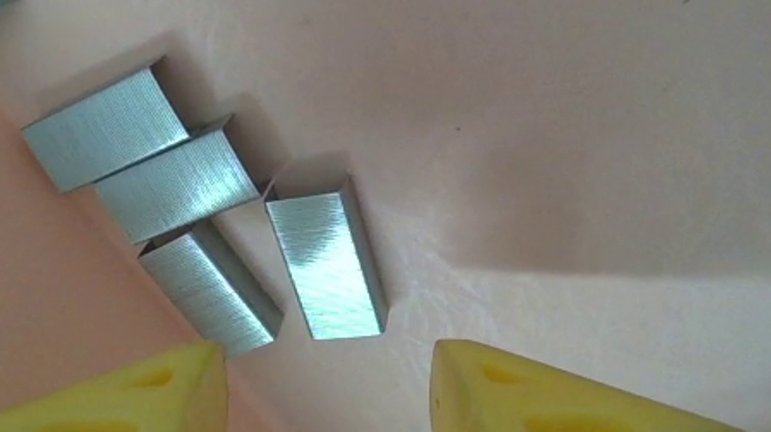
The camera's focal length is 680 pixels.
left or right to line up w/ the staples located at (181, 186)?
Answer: left
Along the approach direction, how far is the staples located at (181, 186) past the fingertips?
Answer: Still 27 mm.
